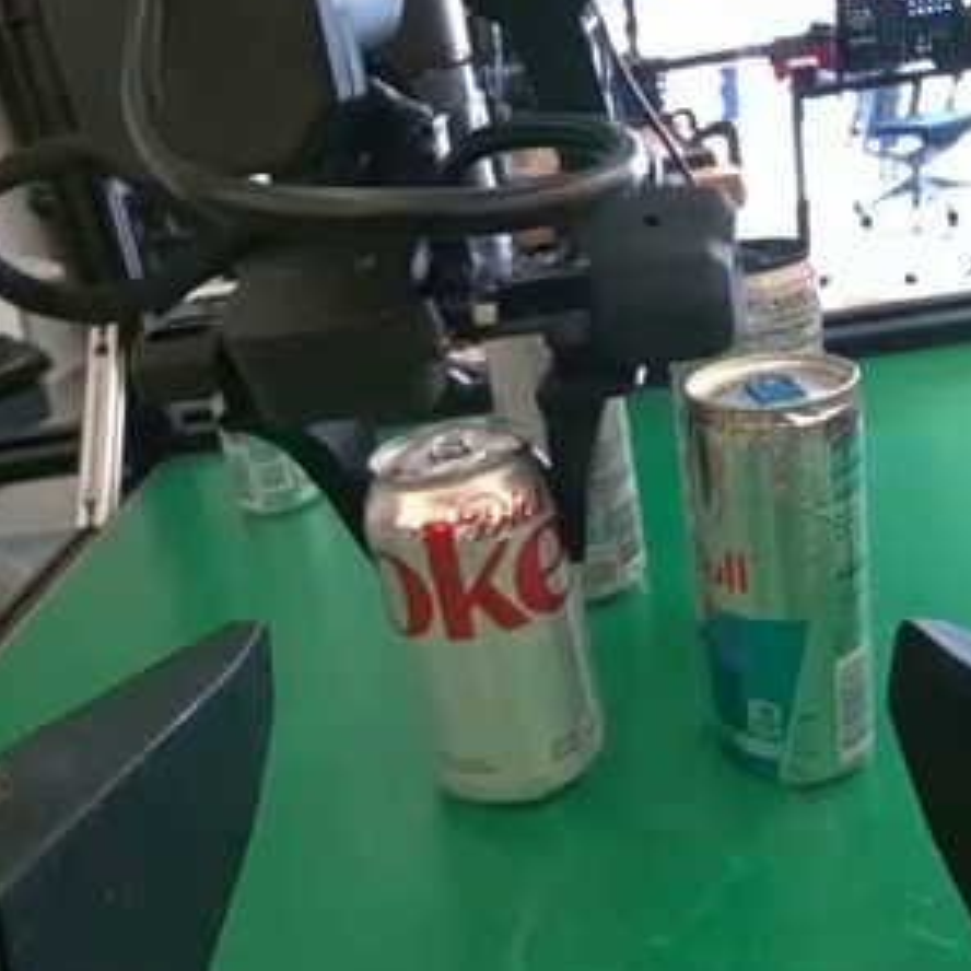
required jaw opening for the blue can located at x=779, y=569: 0.052 metres
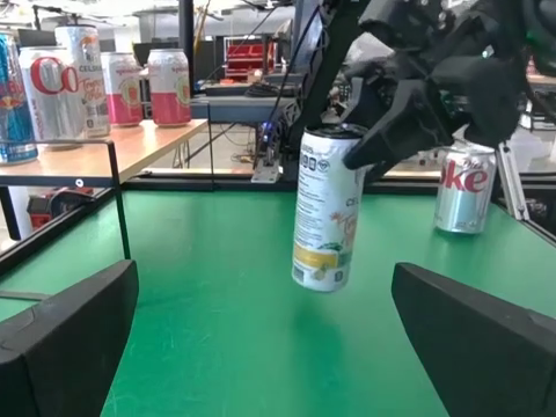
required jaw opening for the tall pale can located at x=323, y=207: 0.053 metres
